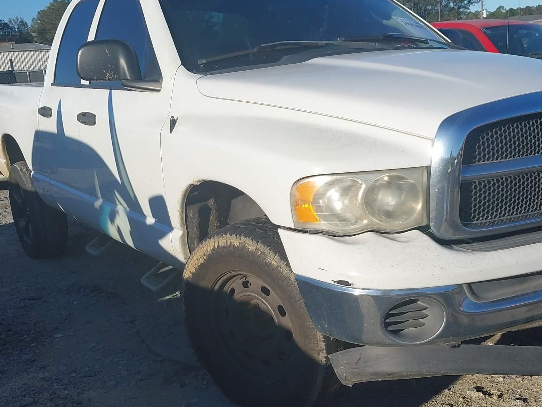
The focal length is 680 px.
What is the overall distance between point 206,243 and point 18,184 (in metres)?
3.42

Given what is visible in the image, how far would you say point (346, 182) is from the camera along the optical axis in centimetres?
245

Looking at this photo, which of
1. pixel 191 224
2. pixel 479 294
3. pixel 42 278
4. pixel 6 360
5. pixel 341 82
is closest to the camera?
pixel 479 294

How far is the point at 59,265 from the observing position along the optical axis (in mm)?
6069

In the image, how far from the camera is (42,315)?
193 inches

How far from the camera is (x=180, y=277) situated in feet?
16.4

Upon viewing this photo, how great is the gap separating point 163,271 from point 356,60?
288 cm

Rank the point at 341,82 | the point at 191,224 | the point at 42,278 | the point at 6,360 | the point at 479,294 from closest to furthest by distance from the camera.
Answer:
the point at 479,294, the point at 341,82, the point at 191,224, the point at 6,360, the point at 42,278

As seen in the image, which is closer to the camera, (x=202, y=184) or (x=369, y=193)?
(x=369, y=193)

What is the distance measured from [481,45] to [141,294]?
18.7 feet

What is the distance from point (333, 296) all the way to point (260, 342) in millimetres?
755

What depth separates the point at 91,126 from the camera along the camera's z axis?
4227 mm

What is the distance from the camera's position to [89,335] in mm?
4468

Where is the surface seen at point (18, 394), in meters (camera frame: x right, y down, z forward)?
(-1.32, 1.00, 3.72)

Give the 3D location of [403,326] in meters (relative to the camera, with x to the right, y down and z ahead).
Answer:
(0.47, 0.43, 2.38)

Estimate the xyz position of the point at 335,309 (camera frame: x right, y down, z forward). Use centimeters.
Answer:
(23, 38, 241)

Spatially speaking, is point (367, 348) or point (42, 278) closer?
point (367, 348)

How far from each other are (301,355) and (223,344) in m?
0.58

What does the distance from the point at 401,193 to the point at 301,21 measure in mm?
1777

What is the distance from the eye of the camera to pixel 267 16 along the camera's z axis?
12.5ft

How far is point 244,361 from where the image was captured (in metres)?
3.14

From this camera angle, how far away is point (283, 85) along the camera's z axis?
2.97 m

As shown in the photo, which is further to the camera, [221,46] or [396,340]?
[221,46]
